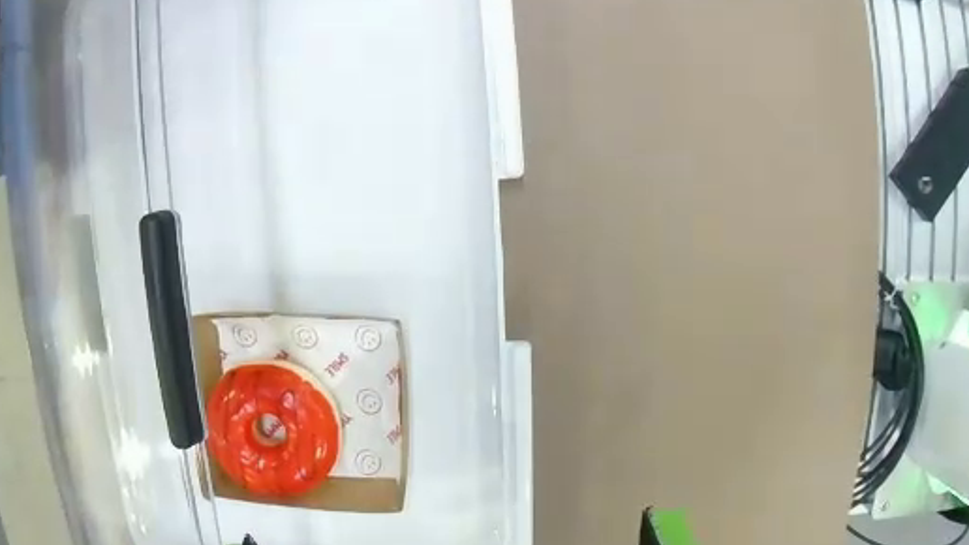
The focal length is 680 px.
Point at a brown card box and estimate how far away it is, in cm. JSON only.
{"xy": [357, 495], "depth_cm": 44.9}
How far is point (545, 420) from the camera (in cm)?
43.8
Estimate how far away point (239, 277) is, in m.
0.444
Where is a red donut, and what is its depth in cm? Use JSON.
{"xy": [273, 420], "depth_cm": 43.5}
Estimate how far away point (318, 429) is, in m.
0.433
